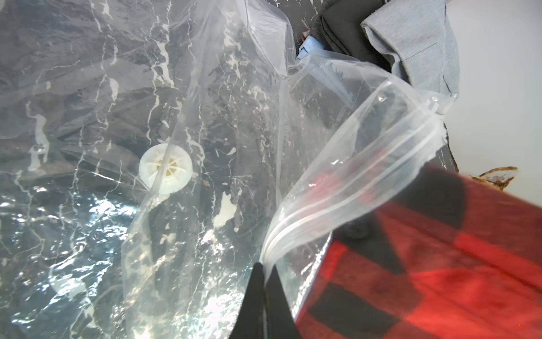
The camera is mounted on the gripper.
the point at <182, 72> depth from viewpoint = 10 in
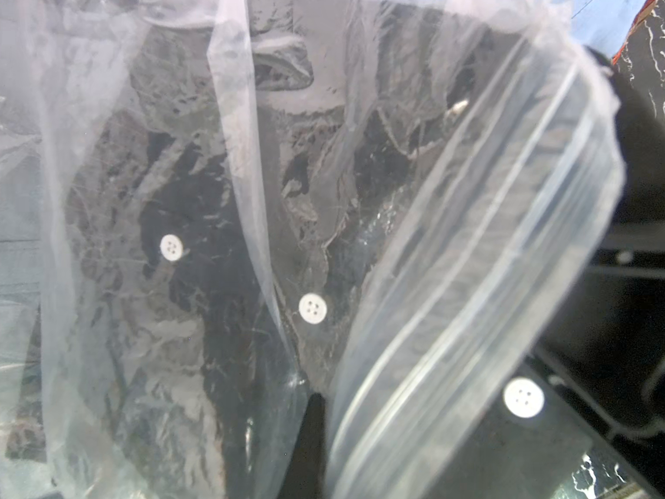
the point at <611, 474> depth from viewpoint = 11 in
